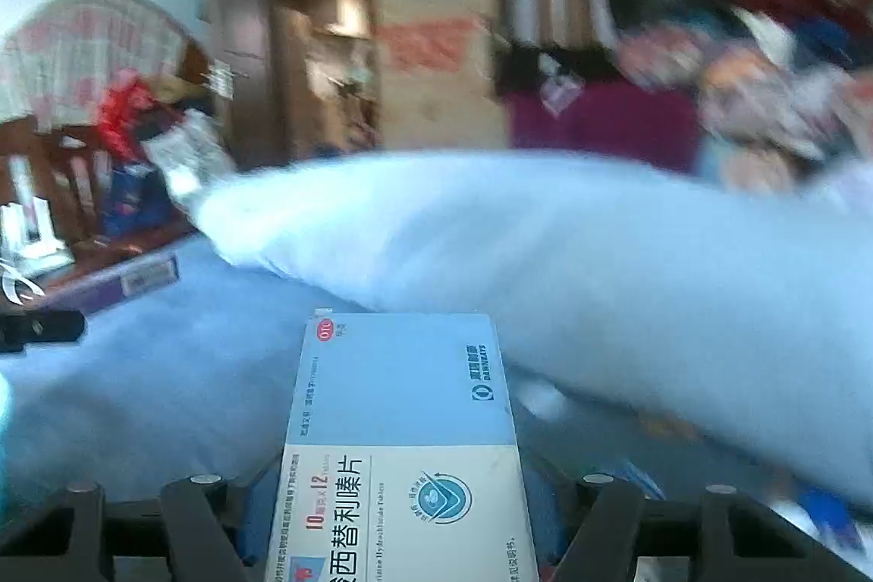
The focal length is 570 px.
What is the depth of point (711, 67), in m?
1.387
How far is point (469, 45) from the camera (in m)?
1.648
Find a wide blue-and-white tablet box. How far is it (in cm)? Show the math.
Position in the image: (401, 458)
Edges: (282, 466), (520, 463)
Span in the image = √((520 - 282)² + (466 - 463)²) = 238 px
Actual span ≈ 4.9 cm
Depth = focal length × actual span / span in the image = 570 × 4.9 / 238 = 11.7 cm
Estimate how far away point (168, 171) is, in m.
2.060
